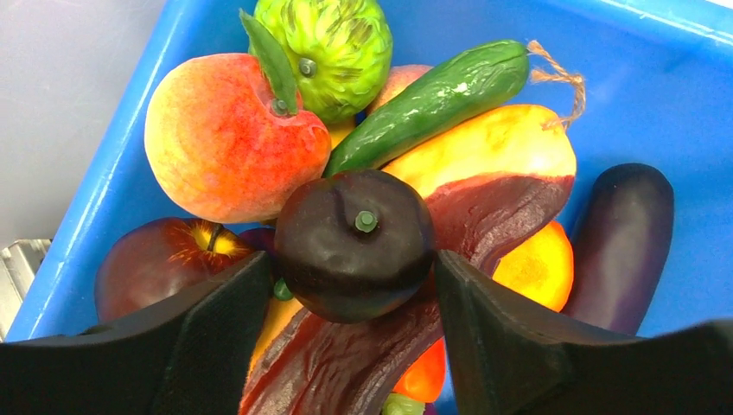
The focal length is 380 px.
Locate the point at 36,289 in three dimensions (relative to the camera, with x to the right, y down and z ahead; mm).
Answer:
(-140, 32, 156)

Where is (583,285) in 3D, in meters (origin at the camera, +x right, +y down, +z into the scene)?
(0.122, 0.042, 0.213)

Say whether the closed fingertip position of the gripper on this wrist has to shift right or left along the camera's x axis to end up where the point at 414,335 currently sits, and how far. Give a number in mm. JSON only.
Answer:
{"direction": "right", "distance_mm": 27}

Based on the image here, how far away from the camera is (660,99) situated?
0.17m

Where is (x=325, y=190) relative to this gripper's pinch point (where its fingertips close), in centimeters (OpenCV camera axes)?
(-0.9, -2.6, -1.5)

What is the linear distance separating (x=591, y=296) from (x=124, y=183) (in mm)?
245

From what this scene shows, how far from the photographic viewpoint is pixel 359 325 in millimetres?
171

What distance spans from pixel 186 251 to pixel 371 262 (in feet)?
0.26

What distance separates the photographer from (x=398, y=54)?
0.21 m

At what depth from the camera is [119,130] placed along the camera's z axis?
0.16m

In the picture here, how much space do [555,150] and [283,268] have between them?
127 mm

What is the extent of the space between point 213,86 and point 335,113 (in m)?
0.07

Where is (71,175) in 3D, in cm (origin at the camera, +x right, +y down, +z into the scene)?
(-21.4, -2.6, 26.6)

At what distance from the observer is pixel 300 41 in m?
0.17

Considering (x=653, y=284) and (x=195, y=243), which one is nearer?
(x=195, y=243)

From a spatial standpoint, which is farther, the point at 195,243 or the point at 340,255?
the point at 195,243

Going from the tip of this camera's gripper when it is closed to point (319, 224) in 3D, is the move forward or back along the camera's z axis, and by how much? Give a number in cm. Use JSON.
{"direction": "back", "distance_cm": 2.1}

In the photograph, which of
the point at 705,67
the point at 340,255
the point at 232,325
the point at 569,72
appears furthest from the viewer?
the point at 569,72

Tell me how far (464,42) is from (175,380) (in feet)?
0.61

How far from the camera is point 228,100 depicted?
0.13m

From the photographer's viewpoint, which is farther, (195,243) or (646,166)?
(646,166)

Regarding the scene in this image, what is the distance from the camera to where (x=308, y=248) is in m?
0.13

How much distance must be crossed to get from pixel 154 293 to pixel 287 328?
0.06m

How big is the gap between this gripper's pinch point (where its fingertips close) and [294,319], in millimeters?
54

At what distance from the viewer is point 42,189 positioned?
26.3cm

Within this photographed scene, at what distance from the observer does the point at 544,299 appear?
0.664 ft

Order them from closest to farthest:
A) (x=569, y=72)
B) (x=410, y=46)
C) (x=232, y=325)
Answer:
(x=232, y=325) → (x=569, y=72) → (x=410, y=46)
